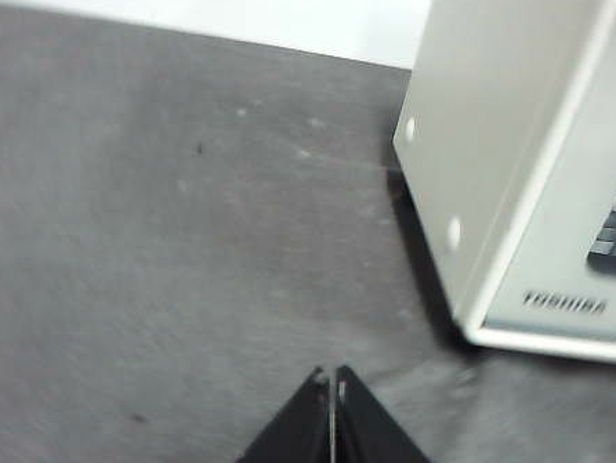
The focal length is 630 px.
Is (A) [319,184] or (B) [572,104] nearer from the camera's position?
(B) [572,104]

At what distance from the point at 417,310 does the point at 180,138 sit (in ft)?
0.74

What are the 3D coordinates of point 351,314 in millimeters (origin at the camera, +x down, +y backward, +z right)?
(44, -330, 23)

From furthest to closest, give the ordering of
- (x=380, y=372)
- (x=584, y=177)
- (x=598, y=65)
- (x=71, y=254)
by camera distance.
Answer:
(x=71, y=254)
(x=380, y=372)
(x=584, y=177)
(x=598, y=65)

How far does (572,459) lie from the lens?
273 millimetres

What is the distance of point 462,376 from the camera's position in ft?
1.00

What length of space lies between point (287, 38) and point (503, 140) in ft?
1.52

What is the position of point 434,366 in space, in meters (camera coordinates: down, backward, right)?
(0.067, -0.307, 0.062)

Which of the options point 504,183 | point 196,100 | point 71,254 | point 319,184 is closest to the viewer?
point 504,183

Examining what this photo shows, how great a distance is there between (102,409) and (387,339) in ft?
0.46

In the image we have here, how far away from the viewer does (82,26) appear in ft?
2.07

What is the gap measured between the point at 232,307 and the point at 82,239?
93 mm

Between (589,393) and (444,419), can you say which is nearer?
(444,419)

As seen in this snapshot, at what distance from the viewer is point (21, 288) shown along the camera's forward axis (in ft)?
0.99

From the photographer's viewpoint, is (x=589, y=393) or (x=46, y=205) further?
(x=46, y=205)

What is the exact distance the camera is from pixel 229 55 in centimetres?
64.0

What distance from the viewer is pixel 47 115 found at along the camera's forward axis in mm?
457

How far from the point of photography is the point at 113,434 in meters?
0.24

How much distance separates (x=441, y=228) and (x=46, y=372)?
0.20m

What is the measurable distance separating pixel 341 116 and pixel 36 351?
0.36m

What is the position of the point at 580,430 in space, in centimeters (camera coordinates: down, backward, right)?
(9.3, -28.8, 12.7)

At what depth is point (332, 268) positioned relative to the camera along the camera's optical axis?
363mm

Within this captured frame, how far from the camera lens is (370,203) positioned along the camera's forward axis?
1.429ft
